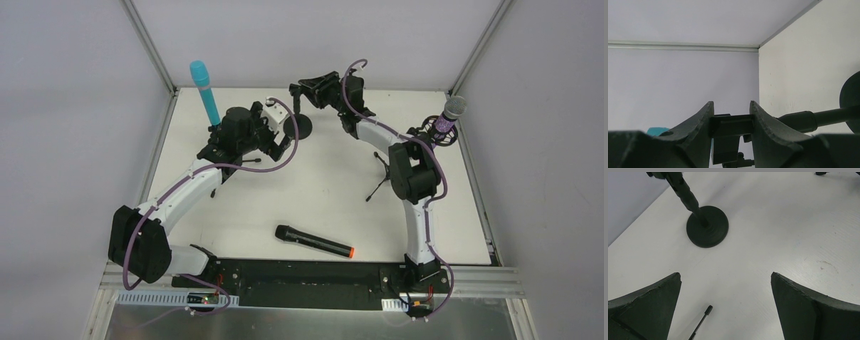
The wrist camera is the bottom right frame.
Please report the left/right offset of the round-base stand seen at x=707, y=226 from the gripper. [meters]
Left: 0.052 meters.

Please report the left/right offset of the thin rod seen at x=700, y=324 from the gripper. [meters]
Left: 0.060 meters.

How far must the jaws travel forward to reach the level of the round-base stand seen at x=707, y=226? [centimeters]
22.4 centimeters.

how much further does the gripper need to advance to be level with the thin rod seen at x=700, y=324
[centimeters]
1.7 centimeters.

